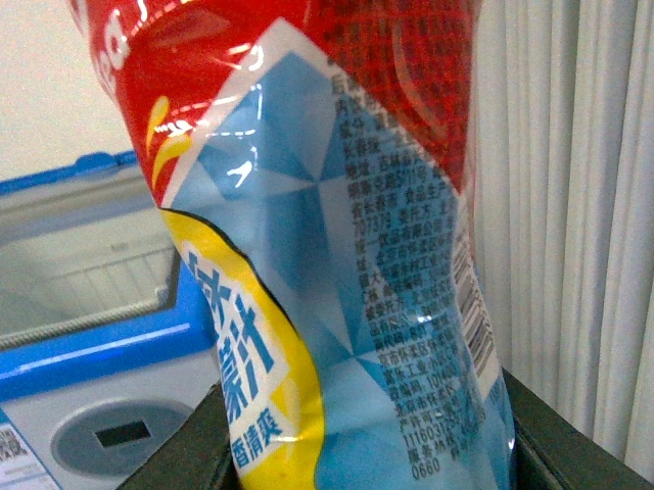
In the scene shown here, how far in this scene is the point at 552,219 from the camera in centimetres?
48.2

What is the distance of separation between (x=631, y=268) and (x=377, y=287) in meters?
0.43

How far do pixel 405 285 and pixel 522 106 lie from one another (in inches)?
20.05

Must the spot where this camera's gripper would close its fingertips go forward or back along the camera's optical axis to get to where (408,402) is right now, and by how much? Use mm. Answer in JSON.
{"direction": "back", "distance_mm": 40}

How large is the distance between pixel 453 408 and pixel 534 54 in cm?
48.7

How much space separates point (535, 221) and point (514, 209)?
4.9 centimetres

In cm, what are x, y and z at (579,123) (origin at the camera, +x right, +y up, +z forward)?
(24.5, 12.4, 39.1)

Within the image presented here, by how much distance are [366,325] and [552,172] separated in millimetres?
480

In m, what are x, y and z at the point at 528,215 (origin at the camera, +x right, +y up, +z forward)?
(0.265, 0.045, 0.532)

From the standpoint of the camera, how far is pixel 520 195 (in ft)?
1.77

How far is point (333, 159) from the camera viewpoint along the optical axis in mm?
58

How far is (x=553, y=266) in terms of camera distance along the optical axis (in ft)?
1.65

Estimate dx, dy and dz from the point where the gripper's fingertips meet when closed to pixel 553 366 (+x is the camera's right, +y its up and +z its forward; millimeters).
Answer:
(306, -140, 460)

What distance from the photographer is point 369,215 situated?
0.198 feet

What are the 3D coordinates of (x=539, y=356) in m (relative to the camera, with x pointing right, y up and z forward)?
(0.312, -0.157, 0.595)

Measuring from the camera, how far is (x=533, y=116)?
46.7 centimetres

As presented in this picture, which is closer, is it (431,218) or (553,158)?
(431,218)

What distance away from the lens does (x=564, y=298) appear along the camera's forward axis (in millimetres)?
493

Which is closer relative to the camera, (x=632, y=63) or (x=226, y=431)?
(x=226, y=431)

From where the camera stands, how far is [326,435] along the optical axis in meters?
0.06

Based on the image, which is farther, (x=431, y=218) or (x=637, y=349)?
(x=637, y=349)

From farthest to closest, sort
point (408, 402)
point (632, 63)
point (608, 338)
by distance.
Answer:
point (608, 338) → point (632, 63) → point (408, 402)

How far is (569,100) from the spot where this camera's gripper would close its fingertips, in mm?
417

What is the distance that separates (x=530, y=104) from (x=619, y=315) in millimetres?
250

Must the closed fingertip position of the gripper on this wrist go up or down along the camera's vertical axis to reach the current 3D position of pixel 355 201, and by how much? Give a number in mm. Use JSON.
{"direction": "up", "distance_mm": 30}

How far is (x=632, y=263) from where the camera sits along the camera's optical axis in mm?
381

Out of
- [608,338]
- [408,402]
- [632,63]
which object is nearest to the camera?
[408,402]
